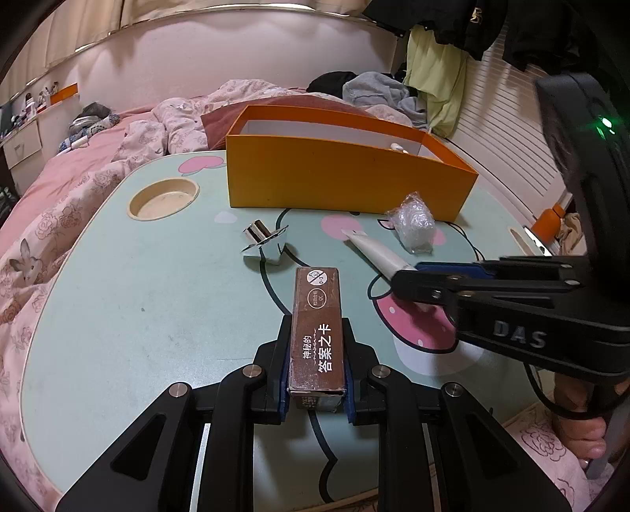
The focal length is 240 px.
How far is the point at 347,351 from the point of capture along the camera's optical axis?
87 millimetres

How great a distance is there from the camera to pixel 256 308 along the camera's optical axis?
0.449ft

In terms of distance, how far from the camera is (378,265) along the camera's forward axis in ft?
0.541

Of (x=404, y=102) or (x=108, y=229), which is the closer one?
(x=108, y=229)

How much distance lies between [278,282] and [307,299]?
5.7 centimetres

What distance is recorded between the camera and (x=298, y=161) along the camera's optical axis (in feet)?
0.576

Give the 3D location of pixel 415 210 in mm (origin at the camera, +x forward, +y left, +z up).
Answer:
(183, -85, 44)

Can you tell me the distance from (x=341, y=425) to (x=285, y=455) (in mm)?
30

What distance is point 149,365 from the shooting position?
3.92 inches

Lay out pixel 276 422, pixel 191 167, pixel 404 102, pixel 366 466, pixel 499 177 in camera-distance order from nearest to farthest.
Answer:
pixel 276 422 → pixel 366 466 → pixel 191 167 → pixel 499 177 → pixel 404 102

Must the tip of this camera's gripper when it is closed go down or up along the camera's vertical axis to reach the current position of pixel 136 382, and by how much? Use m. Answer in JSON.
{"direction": "down", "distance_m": 0.028}

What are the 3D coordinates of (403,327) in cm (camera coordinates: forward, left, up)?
(14.1, -5.7, -4.0)

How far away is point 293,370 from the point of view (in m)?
0.078

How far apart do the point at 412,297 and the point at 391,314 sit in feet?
0.070

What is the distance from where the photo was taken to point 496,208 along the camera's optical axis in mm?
309

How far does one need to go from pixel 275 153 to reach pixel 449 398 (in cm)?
18.2

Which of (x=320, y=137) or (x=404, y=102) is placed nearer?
(x=320, y=137)

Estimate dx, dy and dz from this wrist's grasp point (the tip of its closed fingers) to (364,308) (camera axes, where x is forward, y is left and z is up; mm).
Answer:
(17, -33, 7)

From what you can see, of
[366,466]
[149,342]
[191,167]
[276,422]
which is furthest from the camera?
[191,167]

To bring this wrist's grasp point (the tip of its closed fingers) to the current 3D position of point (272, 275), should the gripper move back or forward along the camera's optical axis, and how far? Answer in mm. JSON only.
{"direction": "forward", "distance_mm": 25}

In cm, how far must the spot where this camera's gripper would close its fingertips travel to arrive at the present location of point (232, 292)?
5.4

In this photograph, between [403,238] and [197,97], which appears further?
[197,97]

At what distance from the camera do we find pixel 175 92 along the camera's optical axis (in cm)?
95.0

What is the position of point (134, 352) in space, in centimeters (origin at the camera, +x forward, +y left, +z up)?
(10.2, 10.0, -4.9)

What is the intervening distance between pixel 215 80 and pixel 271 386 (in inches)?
57.60

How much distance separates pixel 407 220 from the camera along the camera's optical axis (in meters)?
0.184

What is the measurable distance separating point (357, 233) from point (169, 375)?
0.553 ft
